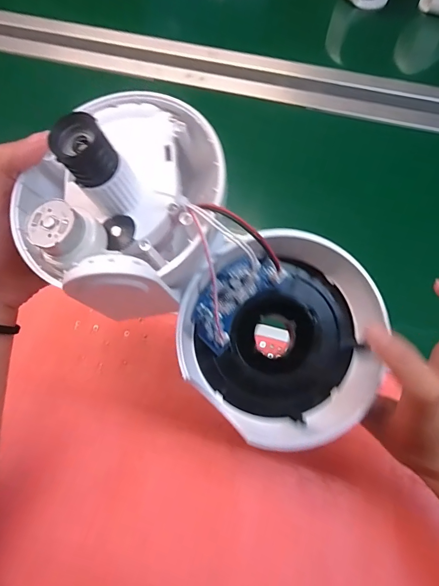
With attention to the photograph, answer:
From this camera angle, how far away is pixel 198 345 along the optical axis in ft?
0.75

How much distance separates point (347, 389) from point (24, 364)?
29.3 cm

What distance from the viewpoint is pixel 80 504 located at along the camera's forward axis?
12.23 inches

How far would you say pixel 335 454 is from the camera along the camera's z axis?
33.0 centimetres

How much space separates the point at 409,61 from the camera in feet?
2.90

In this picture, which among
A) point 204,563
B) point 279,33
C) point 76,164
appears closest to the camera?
point 76,164

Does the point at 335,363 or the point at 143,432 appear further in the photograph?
the point at 143,432

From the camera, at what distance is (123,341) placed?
383mm

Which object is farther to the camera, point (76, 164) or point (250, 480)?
point (250, 480)

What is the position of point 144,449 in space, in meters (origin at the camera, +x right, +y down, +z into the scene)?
(-0.068, 0.142, 0.337)

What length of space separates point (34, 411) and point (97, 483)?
8.7 cm

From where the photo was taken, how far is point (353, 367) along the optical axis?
0.760ft

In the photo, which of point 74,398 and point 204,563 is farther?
point 74,398

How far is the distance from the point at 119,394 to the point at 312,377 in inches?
8.00

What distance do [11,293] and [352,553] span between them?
1.069ft

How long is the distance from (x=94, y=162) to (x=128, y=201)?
0.097ft

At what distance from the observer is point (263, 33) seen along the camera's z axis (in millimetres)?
2314

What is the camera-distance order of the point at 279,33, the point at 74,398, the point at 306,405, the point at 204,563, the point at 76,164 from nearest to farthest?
the point at 76,164
the point at 306,405
the point at 204,563
the point at 74,398
the point at 279,33

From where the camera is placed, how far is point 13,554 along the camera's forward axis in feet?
0.92

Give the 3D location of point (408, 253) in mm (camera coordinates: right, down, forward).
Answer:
(726, -151, 1449)

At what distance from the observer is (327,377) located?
0.23 metres

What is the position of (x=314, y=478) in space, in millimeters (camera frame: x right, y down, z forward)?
(83, 162, 324)

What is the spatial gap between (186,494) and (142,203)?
0.26 meters
